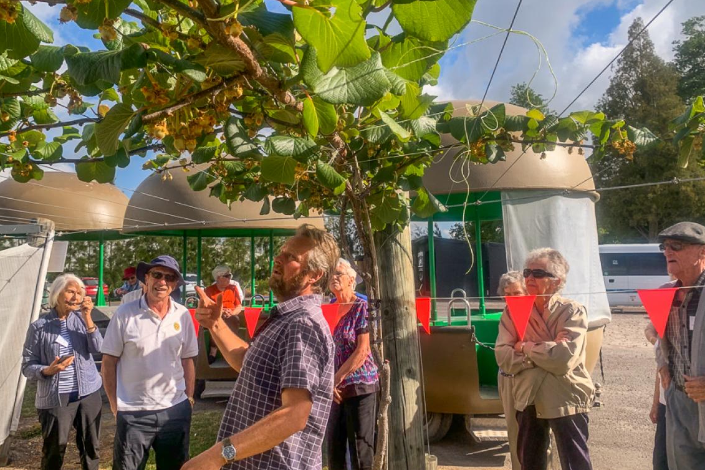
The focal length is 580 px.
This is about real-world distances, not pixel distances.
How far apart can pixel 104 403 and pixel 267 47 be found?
27.4 feet

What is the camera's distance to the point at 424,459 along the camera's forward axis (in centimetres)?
340

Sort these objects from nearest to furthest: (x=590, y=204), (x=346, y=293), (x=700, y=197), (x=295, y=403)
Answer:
(x=295, y=403) < (x=346, y=293) < (x=590, y=204) < (x=700, y=197)

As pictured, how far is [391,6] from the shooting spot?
130 cm

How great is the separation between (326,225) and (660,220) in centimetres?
2287

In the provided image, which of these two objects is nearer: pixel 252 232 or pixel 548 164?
pixel 548 164

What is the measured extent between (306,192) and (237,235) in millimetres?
8450

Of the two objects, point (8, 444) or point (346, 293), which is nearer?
point (346, 293)

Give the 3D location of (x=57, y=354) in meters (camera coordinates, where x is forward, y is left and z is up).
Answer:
(4.25, 2.15, -0.87)

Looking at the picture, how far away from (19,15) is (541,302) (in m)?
3.38

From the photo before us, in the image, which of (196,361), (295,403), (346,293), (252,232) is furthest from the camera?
(252,232)

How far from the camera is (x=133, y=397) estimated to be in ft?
11.4

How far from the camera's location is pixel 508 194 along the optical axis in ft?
20.2

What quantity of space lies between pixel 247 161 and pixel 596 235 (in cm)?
503

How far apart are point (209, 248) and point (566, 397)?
12.4 metres

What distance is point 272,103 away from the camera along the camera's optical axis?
6.11 ft

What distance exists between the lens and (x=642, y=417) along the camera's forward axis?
24.4 feet

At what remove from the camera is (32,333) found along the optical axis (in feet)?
14.1

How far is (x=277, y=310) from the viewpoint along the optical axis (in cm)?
206

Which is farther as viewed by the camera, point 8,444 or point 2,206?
point 2,206

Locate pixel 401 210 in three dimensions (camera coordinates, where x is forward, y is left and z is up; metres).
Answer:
(2.81, -0.23, 0.12)

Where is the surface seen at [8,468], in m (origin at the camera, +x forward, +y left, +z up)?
(5.37, 3.16, -2.14)

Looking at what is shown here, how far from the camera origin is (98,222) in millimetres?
14147
